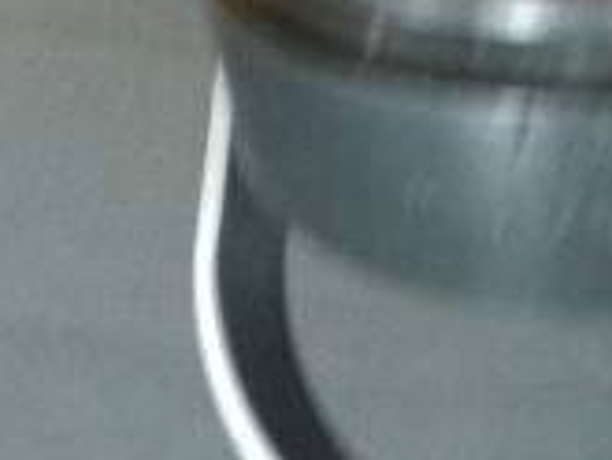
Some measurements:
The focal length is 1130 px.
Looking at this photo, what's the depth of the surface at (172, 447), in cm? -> 43 cm, roughly.
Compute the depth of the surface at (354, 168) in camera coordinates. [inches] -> It's 5 in away.
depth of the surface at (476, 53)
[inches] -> Roughly 5 in.
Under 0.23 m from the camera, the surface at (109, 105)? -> No.
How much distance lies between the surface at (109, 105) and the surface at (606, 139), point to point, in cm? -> I'd say 40 cm.
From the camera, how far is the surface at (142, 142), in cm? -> That's 48 cm.
